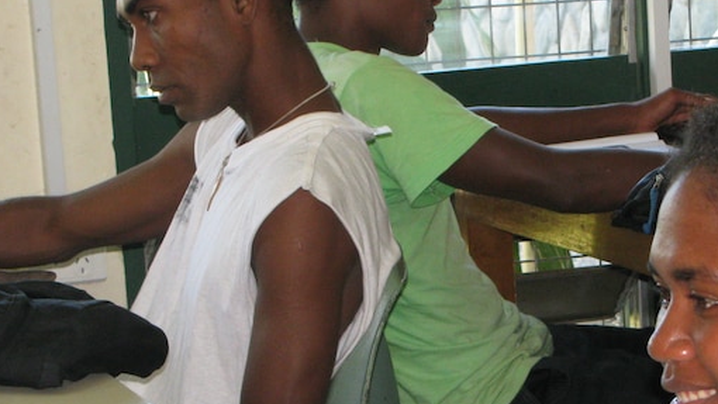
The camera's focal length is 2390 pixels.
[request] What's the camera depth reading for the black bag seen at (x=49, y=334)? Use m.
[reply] 2.66 meters
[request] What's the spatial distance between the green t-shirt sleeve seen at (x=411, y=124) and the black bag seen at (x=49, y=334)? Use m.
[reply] 0.80 meters
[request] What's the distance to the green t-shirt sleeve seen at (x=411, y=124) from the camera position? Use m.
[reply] 3.29 meters
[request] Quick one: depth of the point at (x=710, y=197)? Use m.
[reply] 1.95 meters
